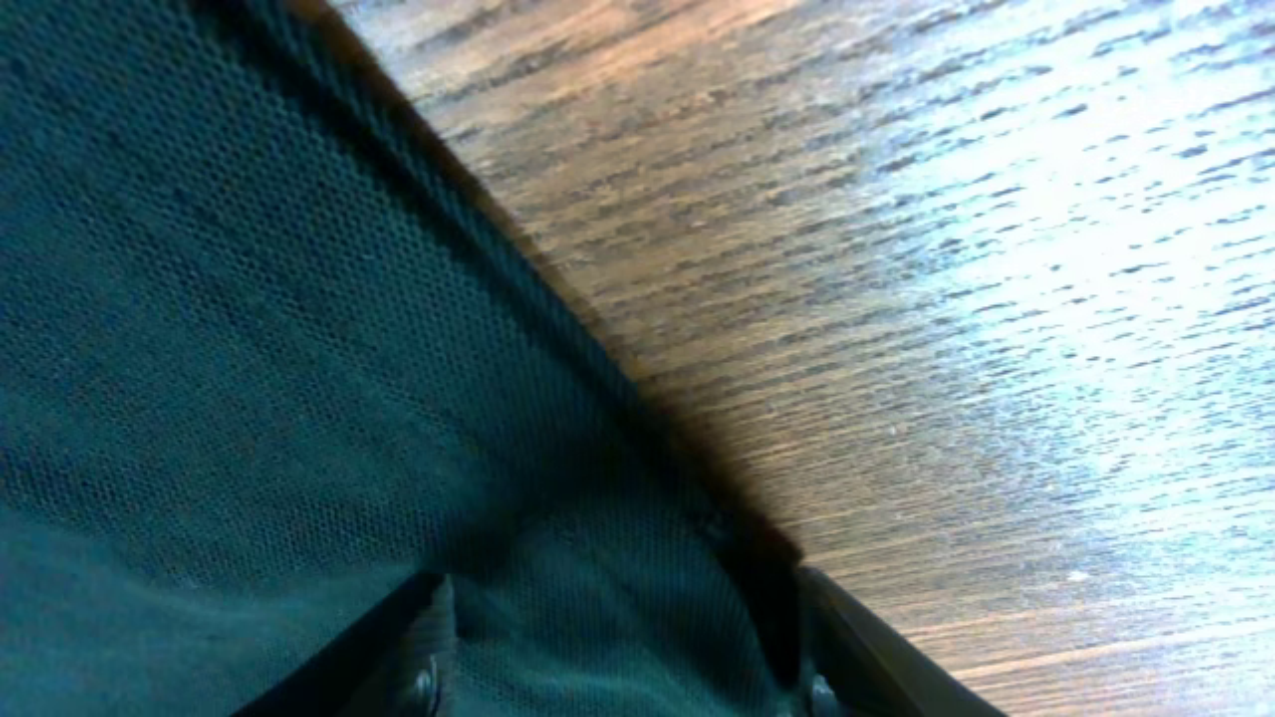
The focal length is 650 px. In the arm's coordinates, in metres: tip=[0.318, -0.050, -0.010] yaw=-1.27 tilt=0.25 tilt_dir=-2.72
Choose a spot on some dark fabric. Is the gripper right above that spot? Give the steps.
Dark fabric: pixel (321, 415)
Spot straight below the gripper: (630, 593)
Error right in the image ≈ -0.035 m
Error up in the image ≈ 0.036 m
Image right, in the arm's axes = (cos(yaw), sin(yaw)) = (cos(-1.27), sin(-1.27)) = (0.296, -0.955)
Image up, in the arm's axes = (-sin(yaw), cos(yaw)) = (0.955, 0.296)
Move = error right * image right + error up * image up = -0.035 * (0.296, -0.955) + 0.036 * (0.955, 0.296) = (0.024, 0.044) m
New position = tip + move = (0.318, -0.050) + (0.024, 0.044) = (0.342, -0.006) m
Distance to move = sqrt(0.024^2 + 0.044^2) = 0.050 m
Lined up (within 0.02 m)? 0.050 >= 0.02, so no
